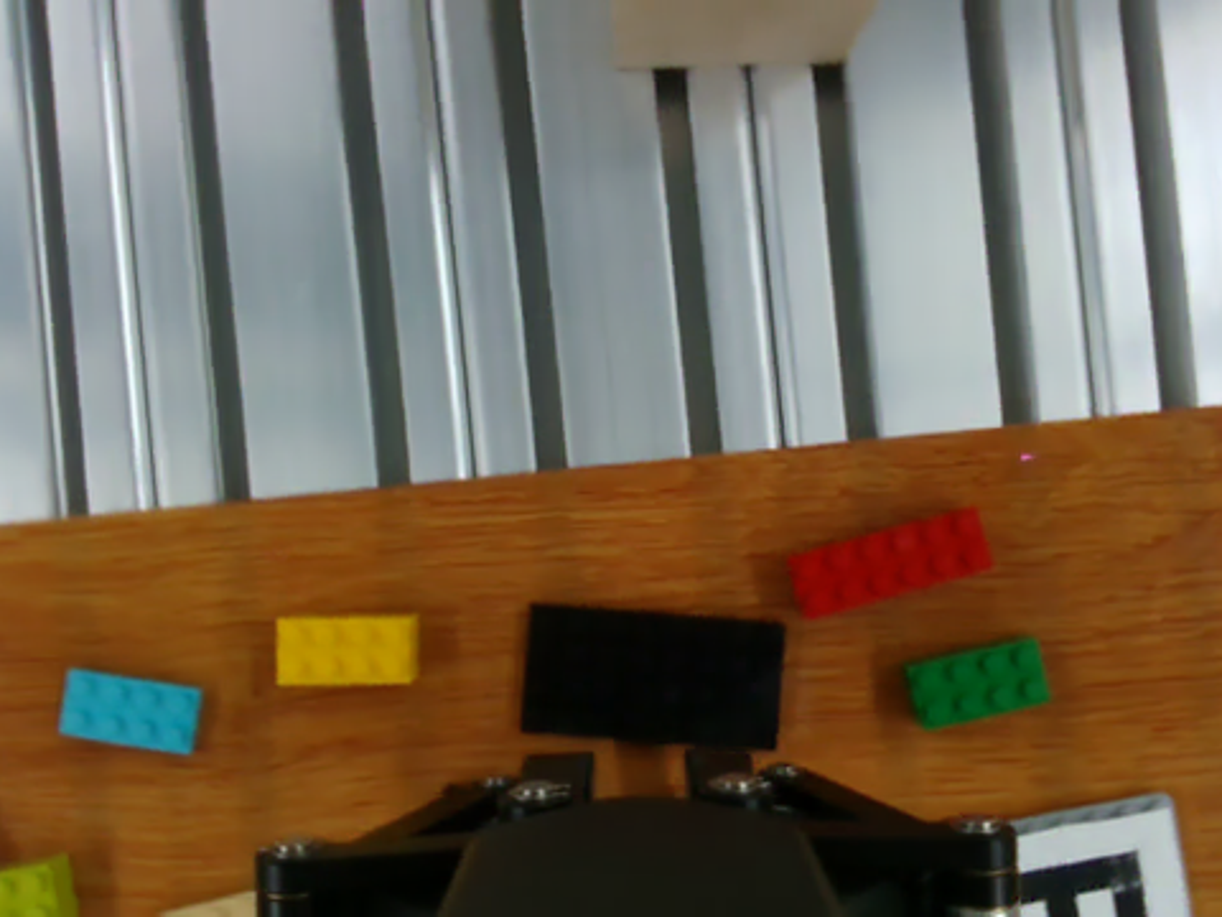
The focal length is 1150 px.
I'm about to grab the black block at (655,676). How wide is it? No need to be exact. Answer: It's about 3cm across.
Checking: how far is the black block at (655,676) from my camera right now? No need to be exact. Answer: The camera is 28cm from the black block at (655,676).
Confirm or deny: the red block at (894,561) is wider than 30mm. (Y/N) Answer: N.
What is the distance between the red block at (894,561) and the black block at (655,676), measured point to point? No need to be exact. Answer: Best guess: 7cm.
